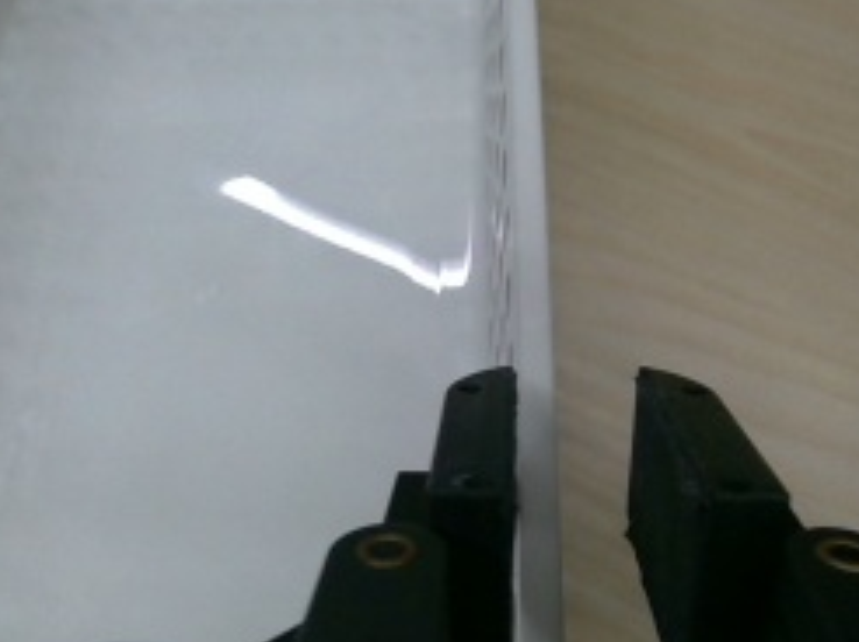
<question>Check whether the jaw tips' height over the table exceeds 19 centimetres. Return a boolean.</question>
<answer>False</answer>
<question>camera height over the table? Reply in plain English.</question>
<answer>The lens's height over the table is 18.2 centimetres.</answer>
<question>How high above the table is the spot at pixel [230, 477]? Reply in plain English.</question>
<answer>Relative to the table, the height of the spot at pixel [230, 477] is 0.0 centimetres.</answer>
